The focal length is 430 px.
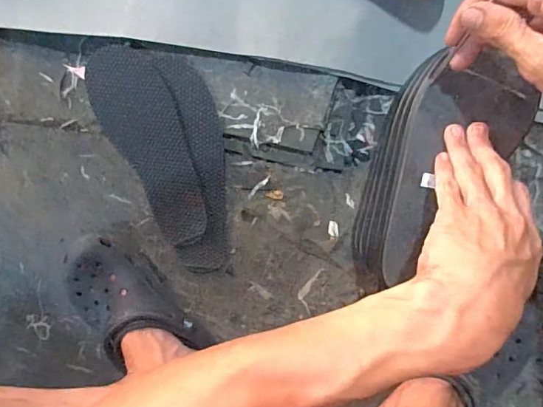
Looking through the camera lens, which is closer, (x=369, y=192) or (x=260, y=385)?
(x=260, y=385)

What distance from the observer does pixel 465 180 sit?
1.170 ft

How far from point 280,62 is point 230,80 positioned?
59 millimetres

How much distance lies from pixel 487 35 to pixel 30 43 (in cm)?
50.1

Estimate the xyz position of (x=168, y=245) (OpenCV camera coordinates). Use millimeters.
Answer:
(-130, 52, 525)

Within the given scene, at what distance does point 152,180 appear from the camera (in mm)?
510

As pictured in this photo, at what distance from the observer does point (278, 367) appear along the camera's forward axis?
0.265 m

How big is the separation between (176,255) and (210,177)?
0.108 metres

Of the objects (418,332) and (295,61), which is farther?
(295,61)

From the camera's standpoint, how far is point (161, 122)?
0.485 m

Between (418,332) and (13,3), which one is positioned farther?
(13,3)

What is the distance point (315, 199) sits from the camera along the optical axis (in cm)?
51.4

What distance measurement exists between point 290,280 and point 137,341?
0.629ft

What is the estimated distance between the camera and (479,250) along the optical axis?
302 millimetres

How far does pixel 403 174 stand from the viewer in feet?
1.321

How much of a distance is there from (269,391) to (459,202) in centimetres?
19.7

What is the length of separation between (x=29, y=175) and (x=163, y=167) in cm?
18.3

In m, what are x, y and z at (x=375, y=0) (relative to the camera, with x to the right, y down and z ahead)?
(0.107, -0.215, 0.467)

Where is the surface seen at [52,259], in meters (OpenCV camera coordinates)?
(-0.289, 0.074, 0.539)

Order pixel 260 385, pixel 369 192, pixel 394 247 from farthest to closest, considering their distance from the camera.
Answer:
pixel 369 192 → pixel 394 247 → pixel 260 385

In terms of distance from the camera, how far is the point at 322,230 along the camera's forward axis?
518 millimetres

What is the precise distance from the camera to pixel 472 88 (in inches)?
15.44

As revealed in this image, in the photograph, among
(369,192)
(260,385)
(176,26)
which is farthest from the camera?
(369,192)
